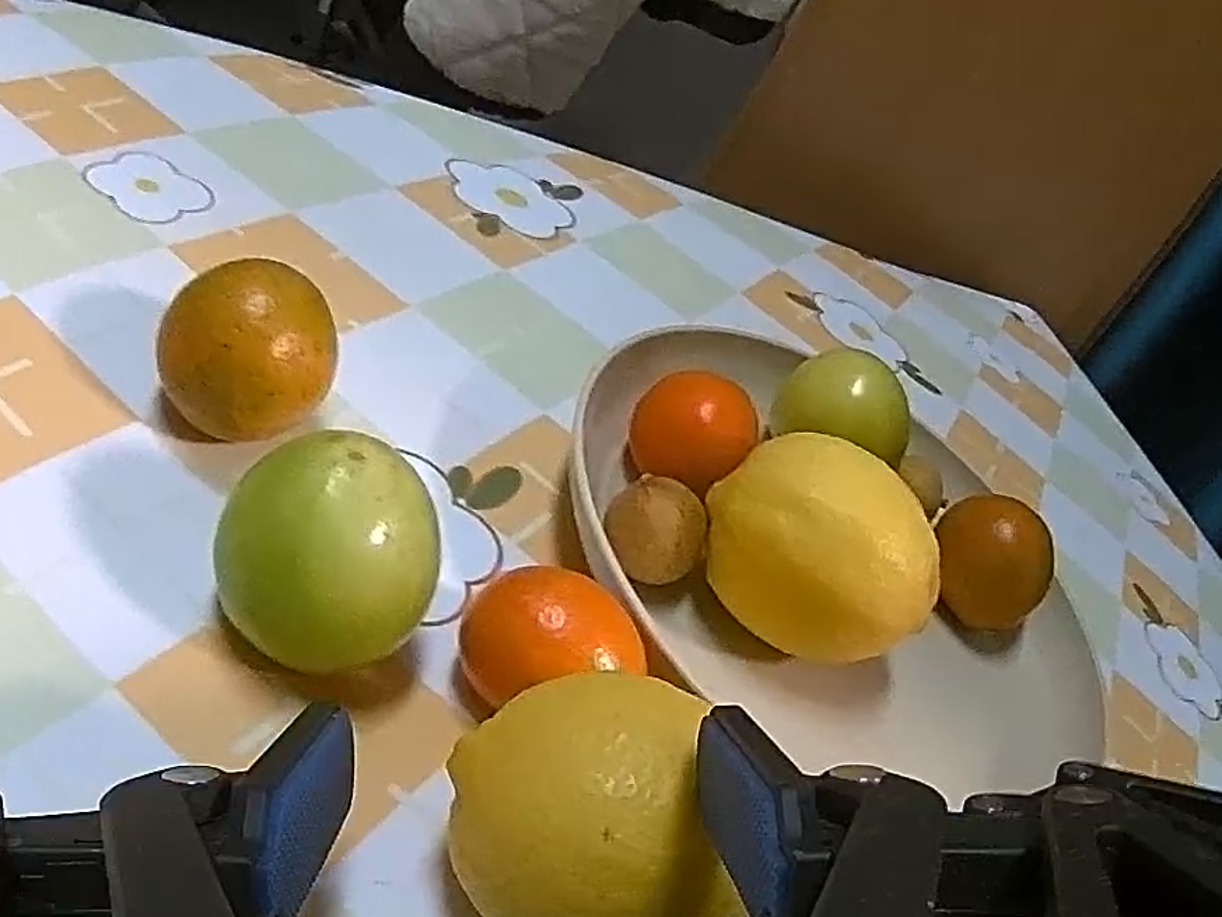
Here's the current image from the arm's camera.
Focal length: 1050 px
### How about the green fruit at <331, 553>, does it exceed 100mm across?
no

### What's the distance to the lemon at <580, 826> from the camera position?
~157mm

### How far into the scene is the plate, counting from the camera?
~301mm

